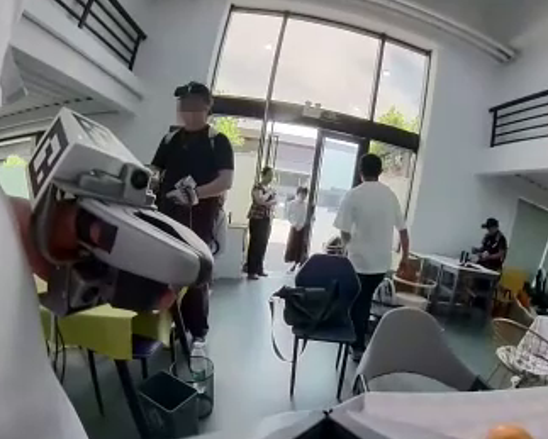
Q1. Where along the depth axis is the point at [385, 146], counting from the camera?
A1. 4.2 meters.

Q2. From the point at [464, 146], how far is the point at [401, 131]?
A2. 1.2 meters.

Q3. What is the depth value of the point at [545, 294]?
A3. 3.4 meters.

